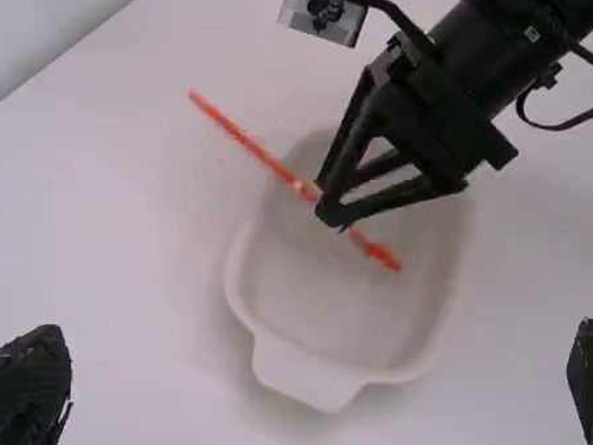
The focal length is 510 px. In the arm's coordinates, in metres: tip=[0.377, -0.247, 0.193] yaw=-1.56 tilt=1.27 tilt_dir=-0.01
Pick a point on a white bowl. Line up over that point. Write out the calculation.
White bowl: pixel (282, 361)
Spot straight below the gripper: below the picture
Error right in the picture ≈ -0.007 m
Error up in the picture ≈ 0.082 m
Picture right, in the arm's axes = (cos(yaw), sin(yaw)) = (cos(-1.56), sin(-1.56)) = (0.011, -1.000)
Picture up, in the arm's axes = (-sin(yaw), cos(yaw)) = (1.000, 0.011)
Move = error right · picture right + error up · picture up = -0.007 · (0.011, -1.000) + 0.082 · (1.000, 0.011) = (0.082, 0.008) m
New position = tip + move = (0.377, -0.247) + (0.082, 0.008) = (0.459, -0.239) m
Distance to move = √(0.082² + 0.008²) = 0.082 m
Lined up to begin with (within 0.02 m)? 0.082 ≥ 0.02, so no
